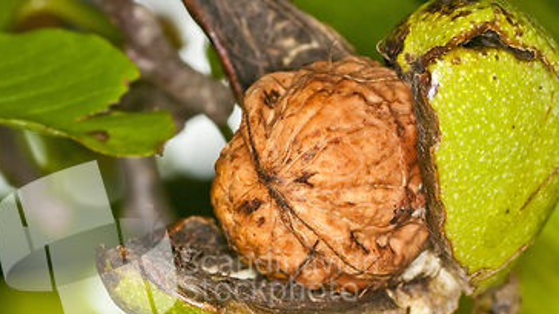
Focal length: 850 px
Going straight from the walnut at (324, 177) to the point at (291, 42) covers 0.030 m.
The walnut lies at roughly 0.129 m from the camera.
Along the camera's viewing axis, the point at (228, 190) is 0.136 m out.
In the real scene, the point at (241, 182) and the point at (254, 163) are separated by 0.003 m, point to point.
